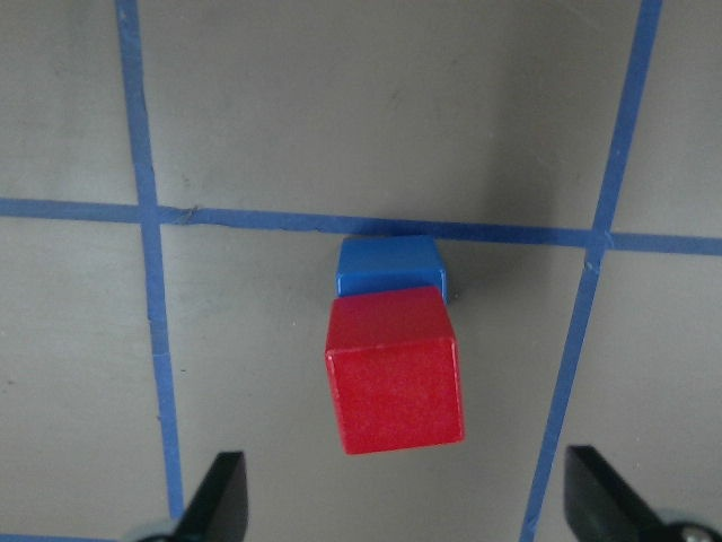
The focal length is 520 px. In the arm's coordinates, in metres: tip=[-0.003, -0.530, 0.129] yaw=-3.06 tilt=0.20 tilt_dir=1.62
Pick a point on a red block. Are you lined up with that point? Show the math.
Red block: at (392, 358)
Spot straight below the gripper: (395, 390)
Error right in the picture ≈ -0.002 m
Error up in the picture ≈ 0.013 m
Picture right, in the arm's axes = (cos(yaw), sin(yaw)) = (cos(-3.06), sin(-3.06)) = (-0.997, -0.082)
Picture up, in the arm's axes = (-sin(yaw), cos(yaw)) = (0.082, -0.997)
Move = error right × picture right + error up × picture up = -0.002 × (-0.997, -0.082) + 0.013 × (0.082, -0.997) = (0.003, -0.013) m
Goal = tip + move = (-0.003, -0.530) + (0.003, -0.013) = (0.000, -0.543) m
Length of the move = √(0.003² + (-0.013)²) = 0.013 m
Lined up (within 0.02 m)? 0.013 < 0.02, so yes
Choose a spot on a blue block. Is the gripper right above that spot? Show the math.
Blue block: at (385, 264)
Spot straight below the gripper: (395, 390)
Error right in the picture ≈ -0.002 m
Error up in the picture ≈ 0.033 m
Picture right, in the arm's axes = (cos(yaw), sin(yaw)) = (cos(-3.06), sin(-3.06)) = (-0.997, -0.082)
Picture up, in the arm's axes = (-sin(yaw), cos(yaw)) = (0.082, -0.997)
Move = error right × picture right + error up × picture up = -0.002 × (-0.997, -0.082) + 0.033 × (0.082, -0.997) = (0.005, -0.033) m
Goal = tip + move = (-0.003, -0.530) + (0.005, -0.033) = (0.002, -0.563) m
Length of the move = √(0.005² + (-0.033)²) = 0.033 m
Lined up (within 0.02 m)? 0.033 ≥ 0.02, so no
